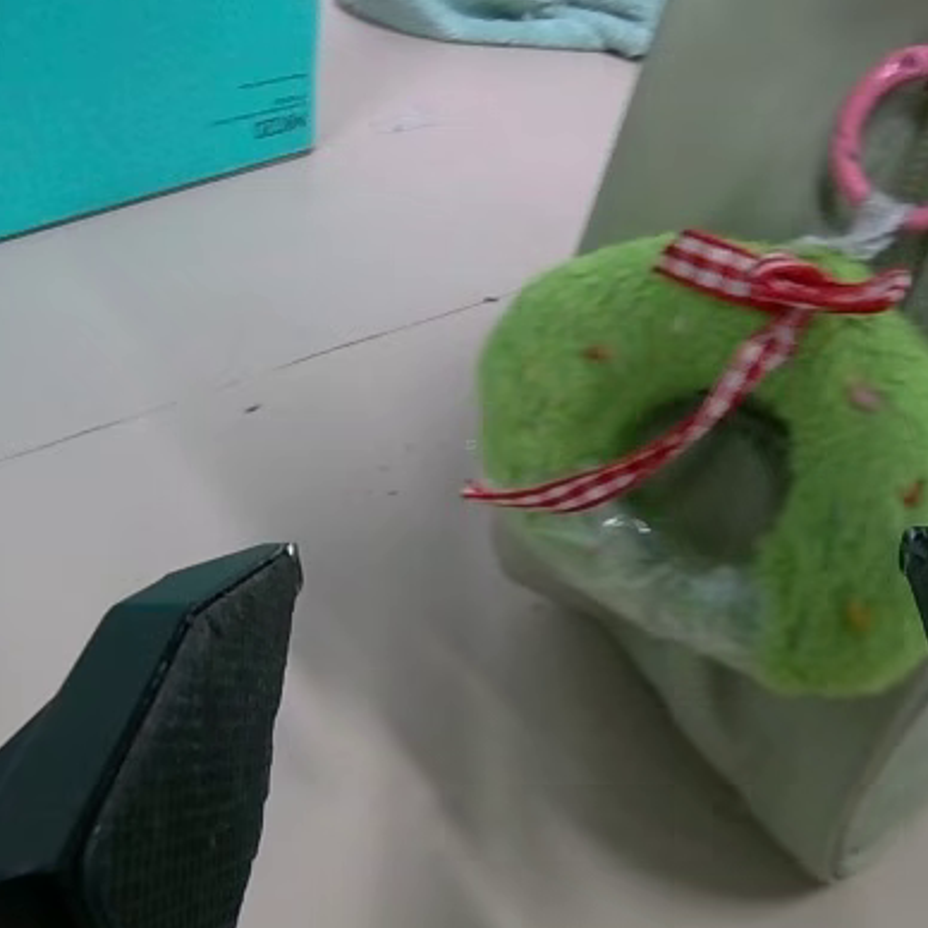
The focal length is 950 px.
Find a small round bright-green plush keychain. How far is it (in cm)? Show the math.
Location: (795, 336)
Edges: (635, 624), (850, 256)
Apparent span = sqrt((850 - 635)^2 + (624 - 256)^2) = 426 px
Actual span: about 6.0 cm
Distance from the camera = focal length * actual span / apparent span = 950 * 6.0 / 426 = 13.4 cm
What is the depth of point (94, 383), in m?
0.246
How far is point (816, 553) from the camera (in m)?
0.123
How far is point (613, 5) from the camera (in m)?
0.580
